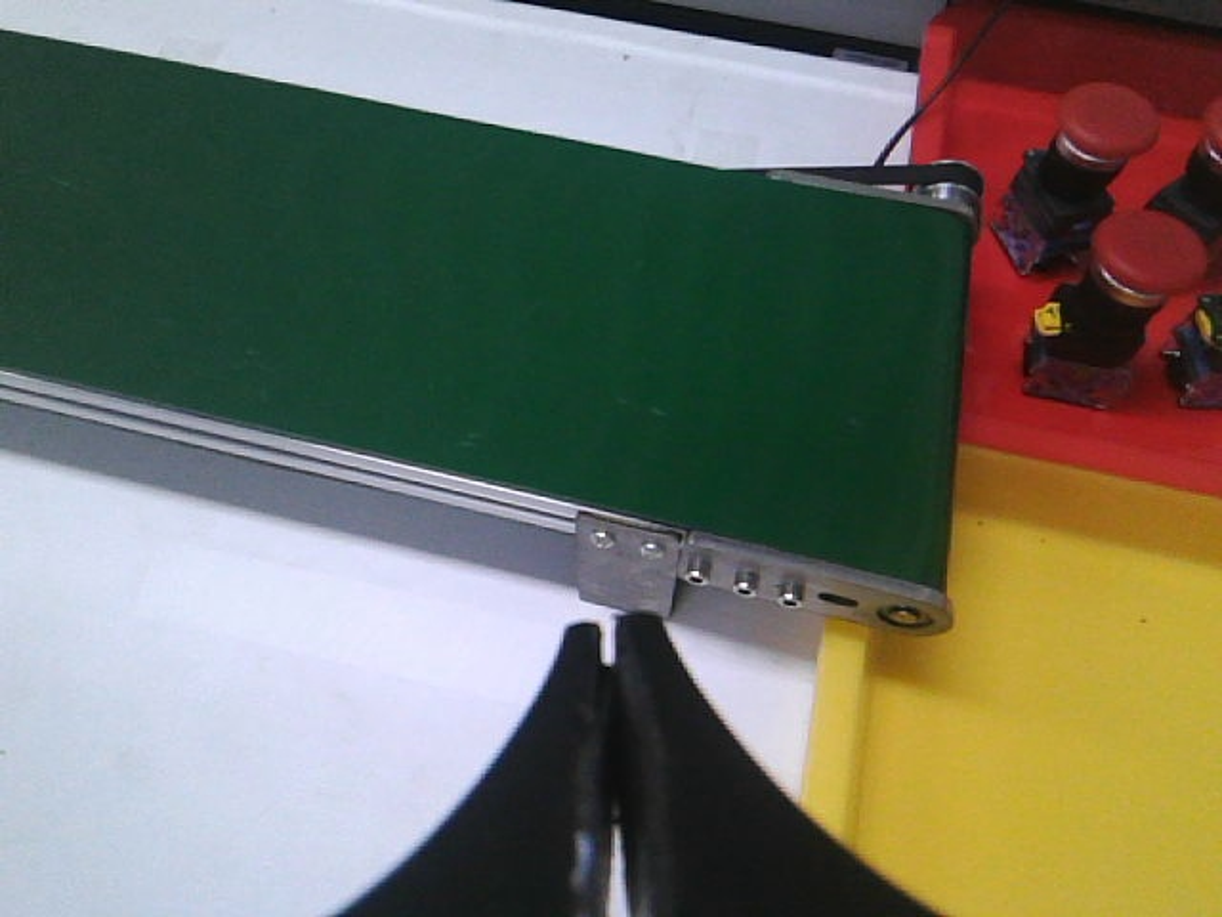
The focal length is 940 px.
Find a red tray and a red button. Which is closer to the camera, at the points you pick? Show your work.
Red tray: pixel (995, 113), depth ≈ 47.3 cm
Red button: pixel (1110, 123), depth ≈ 36.2 cm
Compare the depths: 36.2 < 47.3
Closer: red button
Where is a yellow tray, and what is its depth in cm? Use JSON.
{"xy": [1020, 763], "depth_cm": 31.3}
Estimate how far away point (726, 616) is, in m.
0.34
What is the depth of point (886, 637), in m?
0.34
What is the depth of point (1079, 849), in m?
0.30
